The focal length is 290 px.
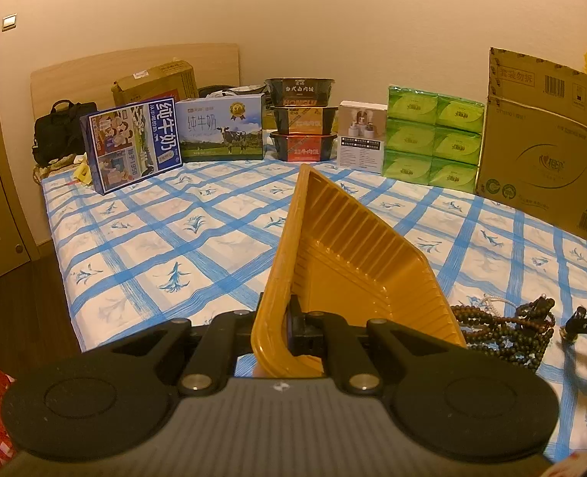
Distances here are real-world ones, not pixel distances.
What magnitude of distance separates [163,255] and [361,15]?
1419 mm

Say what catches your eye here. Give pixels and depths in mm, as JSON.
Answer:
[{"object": "yellow plastic tray", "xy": [346, 248], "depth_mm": 350}]

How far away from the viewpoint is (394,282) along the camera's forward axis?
14.21 inches

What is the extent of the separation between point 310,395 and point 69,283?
46.5cm

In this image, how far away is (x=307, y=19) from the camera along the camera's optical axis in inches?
48.79

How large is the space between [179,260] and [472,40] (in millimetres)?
1386

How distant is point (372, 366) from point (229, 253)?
0.38m

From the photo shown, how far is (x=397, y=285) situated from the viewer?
35.6 cm

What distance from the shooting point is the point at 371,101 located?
4.220 ft

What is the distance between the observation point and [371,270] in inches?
14.22

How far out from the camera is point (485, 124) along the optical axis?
559mm

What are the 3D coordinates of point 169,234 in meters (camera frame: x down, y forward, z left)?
(-0.006, 0.473, 0.219)

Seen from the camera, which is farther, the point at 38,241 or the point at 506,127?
the point at 38,241

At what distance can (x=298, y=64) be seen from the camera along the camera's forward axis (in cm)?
142.3

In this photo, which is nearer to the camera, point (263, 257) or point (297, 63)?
point (263, 257)

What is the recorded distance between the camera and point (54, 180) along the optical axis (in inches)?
30.06

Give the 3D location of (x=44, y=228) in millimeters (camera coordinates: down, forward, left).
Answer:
(-41, 1114, 1356)

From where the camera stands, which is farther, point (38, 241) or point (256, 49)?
point (256, 49)
